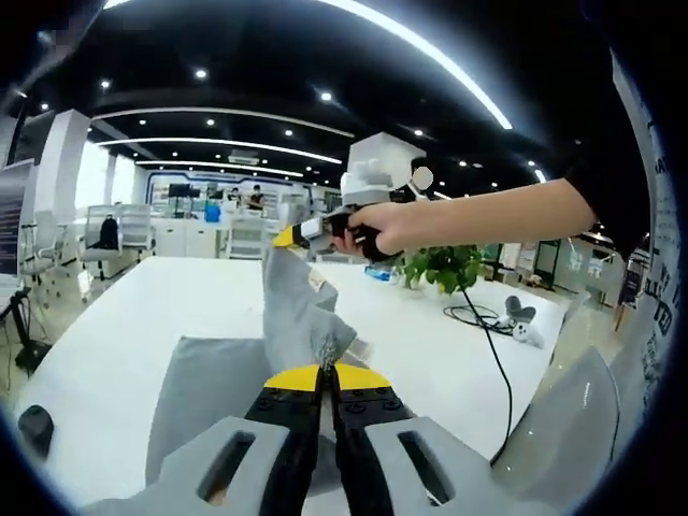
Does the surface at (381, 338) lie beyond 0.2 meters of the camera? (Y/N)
Y.

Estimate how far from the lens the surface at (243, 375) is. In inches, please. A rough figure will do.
Depth: 13 inches.

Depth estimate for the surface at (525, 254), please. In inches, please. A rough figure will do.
I'd say 189 inches.

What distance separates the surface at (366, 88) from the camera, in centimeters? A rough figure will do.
255 centimeters or so.

